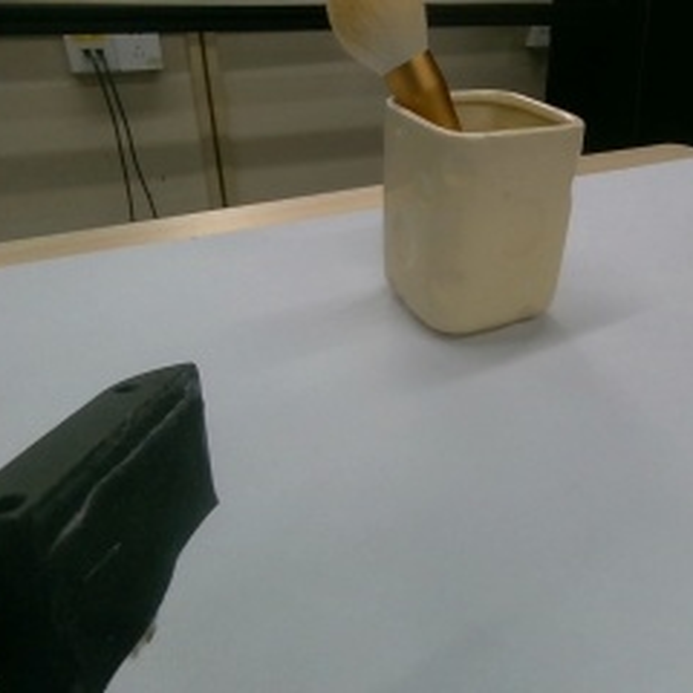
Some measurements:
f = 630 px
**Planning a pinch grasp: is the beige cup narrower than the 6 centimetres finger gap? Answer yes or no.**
no

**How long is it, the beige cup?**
approx. 13.3 centimetres

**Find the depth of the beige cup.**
approx. 28.3 centimetres

